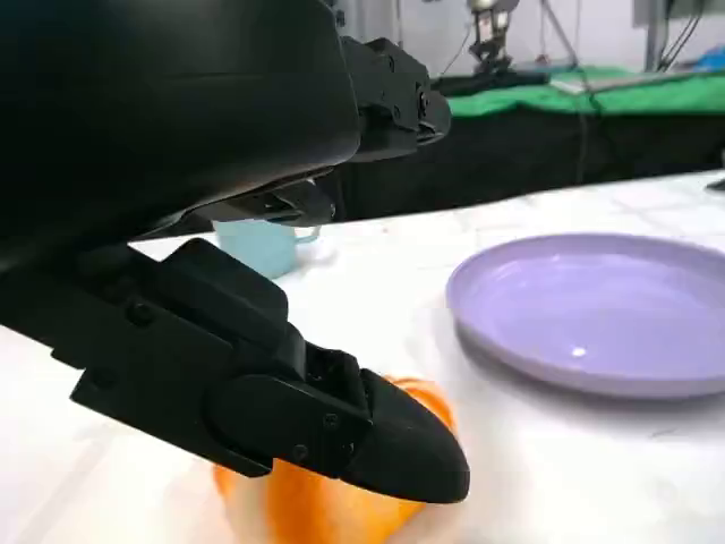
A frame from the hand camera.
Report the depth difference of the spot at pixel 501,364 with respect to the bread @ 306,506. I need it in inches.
4.8
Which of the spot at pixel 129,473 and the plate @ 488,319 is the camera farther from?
plate @ 488,319
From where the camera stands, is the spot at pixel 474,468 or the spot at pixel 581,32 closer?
spot at pixel 474,468
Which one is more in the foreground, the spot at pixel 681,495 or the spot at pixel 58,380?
spot at pixel 681,495
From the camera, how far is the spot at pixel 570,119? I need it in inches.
33.6
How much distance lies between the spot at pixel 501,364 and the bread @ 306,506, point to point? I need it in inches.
6.5
